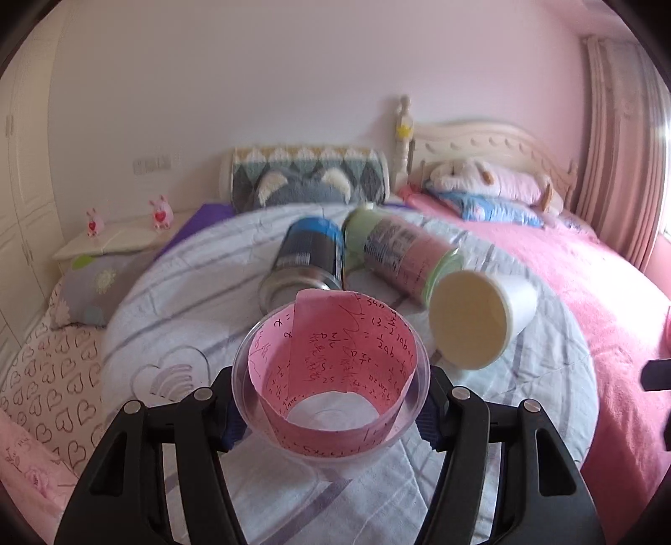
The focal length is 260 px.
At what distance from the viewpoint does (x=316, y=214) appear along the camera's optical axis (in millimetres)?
444

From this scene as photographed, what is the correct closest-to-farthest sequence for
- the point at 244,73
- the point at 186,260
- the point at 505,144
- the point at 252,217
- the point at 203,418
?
the point at 203,418 < the point at 186,260 < the point at 252,217 < the point at 244,73 < the point at 505,144

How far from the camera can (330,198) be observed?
95.3 centimetres

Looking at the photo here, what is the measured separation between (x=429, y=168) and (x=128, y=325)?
141.4cm

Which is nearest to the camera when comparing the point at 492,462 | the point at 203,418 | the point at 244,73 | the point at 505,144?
the point at 203,418

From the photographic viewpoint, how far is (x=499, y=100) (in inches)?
41.24

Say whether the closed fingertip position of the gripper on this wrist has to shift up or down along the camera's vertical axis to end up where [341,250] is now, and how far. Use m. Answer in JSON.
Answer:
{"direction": "up", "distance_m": 0.058}

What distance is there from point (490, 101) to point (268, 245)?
1.620 meters

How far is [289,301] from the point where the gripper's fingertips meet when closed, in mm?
58

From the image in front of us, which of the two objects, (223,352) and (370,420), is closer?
(370,420)

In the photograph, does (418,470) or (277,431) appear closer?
(277,431)

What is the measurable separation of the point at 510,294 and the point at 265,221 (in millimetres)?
365

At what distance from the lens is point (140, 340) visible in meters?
0.170

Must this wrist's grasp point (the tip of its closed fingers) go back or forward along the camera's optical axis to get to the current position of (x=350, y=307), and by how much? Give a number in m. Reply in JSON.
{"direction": "back", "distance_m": 0.024}

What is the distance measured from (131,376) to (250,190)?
0.989m

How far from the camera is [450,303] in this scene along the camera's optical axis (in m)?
0.176

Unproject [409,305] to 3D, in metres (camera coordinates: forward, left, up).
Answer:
(0.241, -0.078, -0.029)

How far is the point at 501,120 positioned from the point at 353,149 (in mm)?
1027

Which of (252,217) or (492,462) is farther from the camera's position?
(252,217)

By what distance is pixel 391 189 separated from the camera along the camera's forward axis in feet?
4.162

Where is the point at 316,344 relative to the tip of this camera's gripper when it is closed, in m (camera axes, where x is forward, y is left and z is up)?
(-0.017, 0.006, 0.004)

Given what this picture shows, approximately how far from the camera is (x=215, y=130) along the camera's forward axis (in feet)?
3.390

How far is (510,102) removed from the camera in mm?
1046

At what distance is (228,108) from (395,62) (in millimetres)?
865

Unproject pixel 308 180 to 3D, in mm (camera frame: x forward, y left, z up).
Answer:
(944, 79, 364)

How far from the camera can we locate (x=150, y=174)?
3.504 feet

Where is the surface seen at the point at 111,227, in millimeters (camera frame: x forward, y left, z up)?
(1074, 1253, 281)
